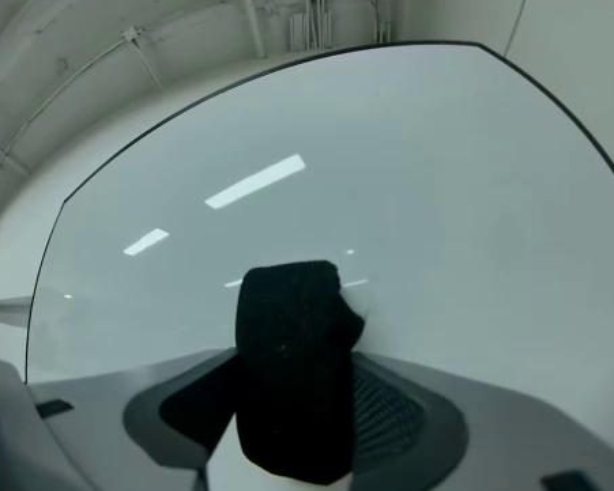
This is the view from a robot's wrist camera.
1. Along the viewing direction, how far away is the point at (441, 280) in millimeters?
Approx. 116 millimetres.
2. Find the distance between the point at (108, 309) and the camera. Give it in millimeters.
Approx. 163 millimetres.
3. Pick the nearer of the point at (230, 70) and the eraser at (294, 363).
The eraser at (294, 363).
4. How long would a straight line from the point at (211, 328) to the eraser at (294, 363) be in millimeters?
Approx. 79 millimetres.
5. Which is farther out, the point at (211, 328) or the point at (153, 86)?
The point at (153, 86).
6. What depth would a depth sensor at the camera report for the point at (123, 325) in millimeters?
Approx. 151 millimetres.
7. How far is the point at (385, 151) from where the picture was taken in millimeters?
Approx. 166 millimetres.
